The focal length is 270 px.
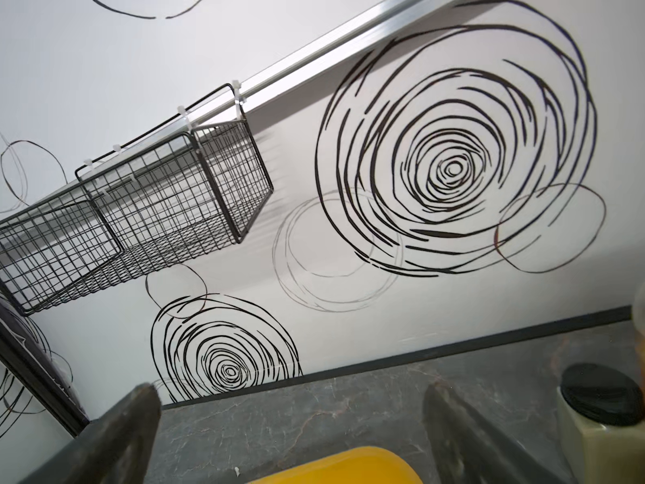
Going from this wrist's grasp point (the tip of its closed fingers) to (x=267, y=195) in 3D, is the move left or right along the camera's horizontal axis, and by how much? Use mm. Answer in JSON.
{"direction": "left", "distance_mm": 56}

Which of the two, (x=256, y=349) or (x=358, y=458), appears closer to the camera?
(x=358, y=458)

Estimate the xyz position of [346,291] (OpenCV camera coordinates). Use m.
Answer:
(0.036, 0.075, 0.450)

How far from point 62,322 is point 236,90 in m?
0.610

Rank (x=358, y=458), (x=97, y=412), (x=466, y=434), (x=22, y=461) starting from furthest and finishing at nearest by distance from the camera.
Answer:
(x=97, y=412) → (x=22, y=461) → (x=358, y=458) → (x=466, y=434)

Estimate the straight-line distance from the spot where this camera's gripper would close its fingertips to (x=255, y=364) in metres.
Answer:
0.472

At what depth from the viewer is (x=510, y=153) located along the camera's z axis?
362 mm

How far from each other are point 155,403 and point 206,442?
0.445 metres

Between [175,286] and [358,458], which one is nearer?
[358,458]

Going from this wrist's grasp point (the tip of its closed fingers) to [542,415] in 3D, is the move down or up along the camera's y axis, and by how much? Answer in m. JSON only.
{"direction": "down", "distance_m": 0.125}

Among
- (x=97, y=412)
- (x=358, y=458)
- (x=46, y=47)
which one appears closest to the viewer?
(x=358, y=458)

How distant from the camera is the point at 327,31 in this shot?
0.307 m

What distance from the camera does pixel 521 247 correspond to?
1.328 feet

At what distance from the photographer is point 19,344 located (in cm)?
51.7

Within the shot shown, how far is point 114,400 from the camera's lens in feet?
1.918

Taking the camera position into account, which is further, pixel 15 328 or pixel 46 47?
pixel 15 328

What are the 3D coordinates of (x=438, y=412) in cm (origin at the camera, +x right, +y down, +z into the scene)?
(3.6, 5.0, 9.1)

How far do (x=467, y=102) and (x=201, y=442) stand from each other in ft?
1.964

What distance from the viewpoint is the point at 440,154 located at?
365 millimetres

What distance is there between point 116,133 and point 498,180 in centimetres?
52.5

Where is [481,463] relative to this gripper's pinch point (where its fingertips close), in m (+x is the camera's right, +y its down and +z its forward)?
(0.050, 0.001, -0.021)

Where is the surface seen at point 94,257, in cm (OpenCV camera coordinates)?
(-37.7, 2.3, 40.5)

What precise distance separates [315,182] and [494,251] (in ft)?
0.870

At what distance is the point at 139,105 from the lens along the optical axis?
0.342 m

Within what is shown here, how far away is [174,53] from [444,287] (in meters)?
0.477

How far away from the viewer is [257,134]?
1.187 ft

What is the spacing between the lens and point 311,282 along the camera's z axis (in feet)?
1.468
